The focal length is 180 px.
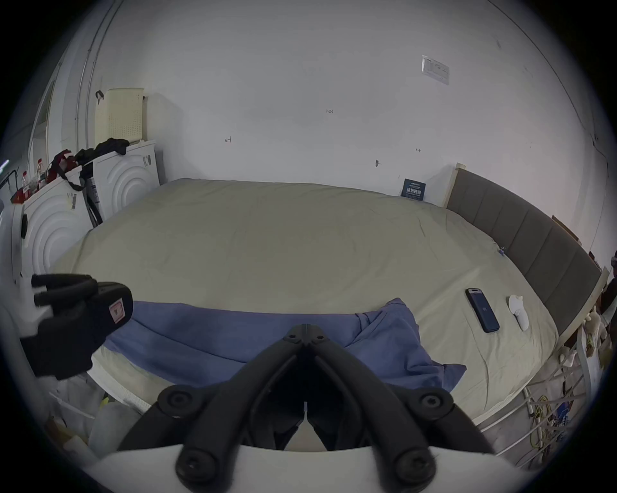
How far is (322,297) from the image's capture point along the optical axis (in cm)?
36.1

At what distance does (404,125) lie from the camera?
0.881m

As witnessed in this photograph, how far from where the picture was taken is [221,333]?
0.249 m

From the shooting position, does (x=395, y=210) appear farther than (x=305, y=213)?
Yes

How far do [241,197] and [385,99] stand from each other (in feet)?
3.369

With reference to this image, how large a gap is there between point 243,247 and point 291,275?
0.166 meters

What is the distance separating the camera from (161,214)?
598 mm

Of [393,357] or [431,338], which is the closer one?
[393,357]

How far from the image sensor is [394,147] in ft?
3.196

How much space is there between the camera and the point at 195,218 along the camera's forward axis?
1.929 ft

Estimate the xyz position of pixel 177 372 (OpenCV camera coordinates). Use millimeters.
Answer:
(-181, 172, 168)

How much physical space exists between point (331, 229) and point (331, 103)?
0.839 meters

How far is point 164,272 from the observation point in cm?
35.8

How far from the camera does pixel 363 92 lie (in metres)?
0.801

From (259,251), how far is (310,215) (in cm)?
27.4

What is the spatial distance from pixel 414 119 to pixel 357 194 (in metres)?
0.671

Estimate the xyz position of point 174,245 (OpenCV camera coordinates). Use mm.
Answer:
(-399, -6, 447)

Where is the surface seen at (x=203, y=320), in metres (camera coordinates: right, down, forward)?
(-0.179, 0.126, 0.262)

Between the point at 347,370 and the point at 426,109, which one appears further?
the point at 426,109

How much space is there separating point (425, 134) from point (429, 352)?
1253 mm

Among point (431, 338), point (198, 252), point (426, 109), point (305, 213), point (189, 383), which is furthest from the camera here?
point (426, 109)

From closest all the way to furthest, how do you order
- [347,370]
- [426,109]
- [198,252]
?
[347,370] < [198,252] < [426,109]

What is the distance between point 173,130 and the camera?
93.3cm
